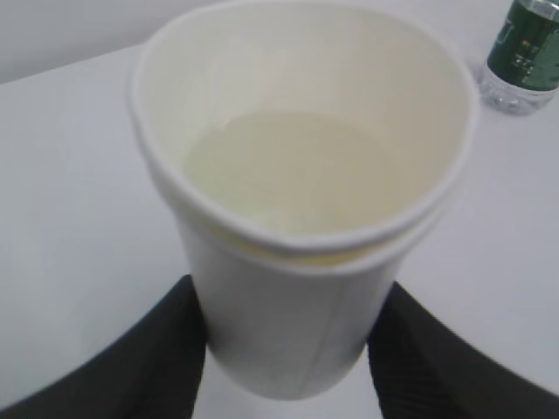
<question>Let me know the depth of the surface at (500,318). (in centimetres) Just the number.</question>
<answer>22.5</answer>
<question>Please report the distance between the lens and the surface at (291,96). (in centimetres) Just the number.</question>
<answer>13.0</answer>
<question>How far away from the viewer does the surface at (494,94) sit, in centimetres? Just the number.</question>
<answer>35.2</answer>
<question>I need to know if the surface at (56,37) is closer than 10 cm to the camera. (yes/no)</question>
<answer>no</answer>
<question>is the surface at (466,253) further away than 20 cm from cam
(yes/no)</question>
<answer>yes</answer>
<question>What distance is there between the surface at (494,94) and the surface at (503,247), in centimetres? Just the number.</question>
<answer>15.3</answer>
